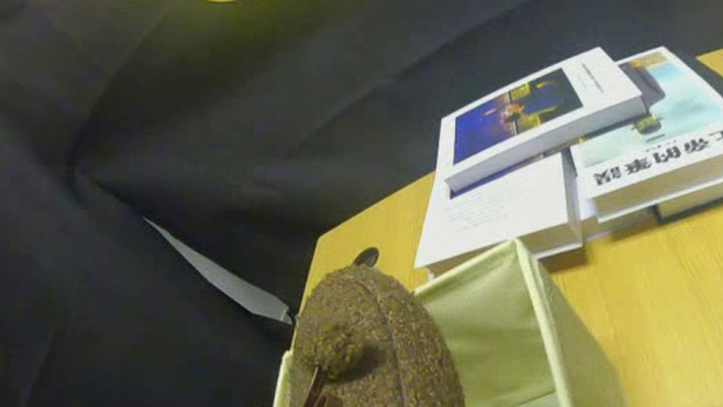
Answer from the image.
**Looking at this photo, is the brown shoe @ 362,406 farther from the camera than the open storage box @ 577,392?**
no

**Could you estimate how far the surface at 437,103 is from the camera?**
about 0.743 m

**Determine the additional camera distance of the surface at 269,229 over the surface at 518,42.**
about 0.310 m

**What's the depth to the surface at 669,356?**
about 0.262 m

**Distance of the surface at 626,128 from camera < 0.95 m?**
yes

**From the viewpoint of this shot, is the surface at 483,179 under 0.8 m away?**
yes

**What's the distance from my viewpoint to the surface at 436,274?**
about 0.447 m

